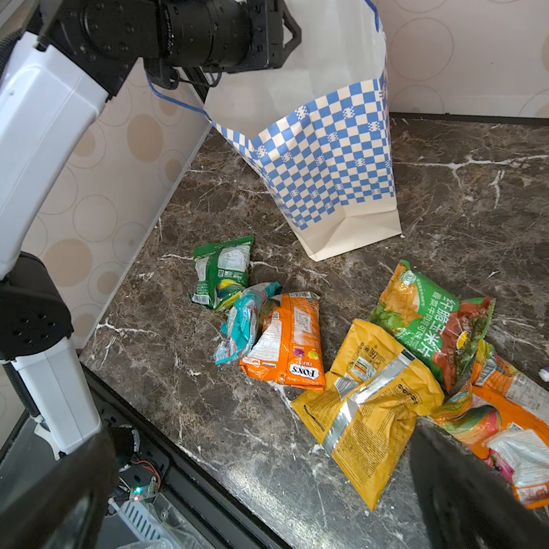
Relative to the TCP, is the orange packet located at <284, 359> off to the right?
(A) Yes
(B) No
(A)
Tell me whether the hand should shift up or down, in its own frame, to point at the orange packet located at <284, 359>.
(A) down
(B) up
(A)
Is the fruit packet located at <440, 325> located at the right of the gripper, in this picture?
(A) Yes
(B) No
(A)
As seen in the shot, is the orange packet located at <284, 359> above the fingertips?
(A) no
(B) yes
(B)
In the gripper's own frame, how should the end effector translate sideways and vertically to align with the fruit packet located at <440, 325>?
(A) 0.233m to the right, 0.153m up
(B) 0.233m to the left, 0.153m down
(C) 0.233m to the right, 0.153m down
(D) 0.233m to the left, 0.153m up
(C)
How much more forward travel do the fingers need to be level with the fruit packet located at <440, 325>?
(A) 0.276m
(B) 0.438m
(A)
